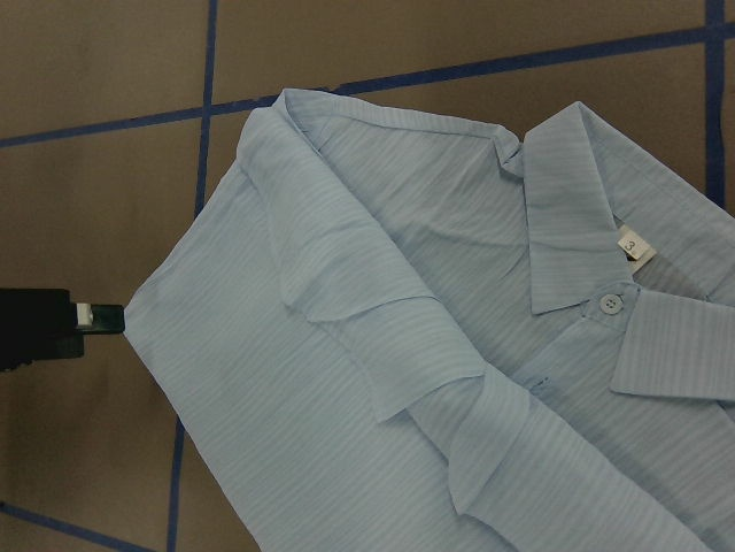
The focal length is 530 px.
Q1. What distance is the spot at [250, 220] from the camera at?
A1. Around 44.5 cm.

Q2. What distance is the spot at [667, 488] from the camera at?
A2. Around 30.4 cm.

Q3. What distance is the spot at [539, 461] from the camera at?
A3. Around 32.0 cm.

Q4. What distance is the spot at [467, 500] from the camera at?
A4. Around 34.2 cm.

Q5. What distance is the spot at [302, 301] from the camera at?
A5. Around 41.6 cm.

Q6. What distance is the spot at [182, 285] from the camera at?
A6. Around 46.9 cm.

Q7. Give me the range from the camera to the spot at [82, 128].
A7. Close to 54.8 cm.

Q8. How distant is the spot at [667, 488] from the spot at [182, 285]?
A8. That's roughly 39.1 cm.

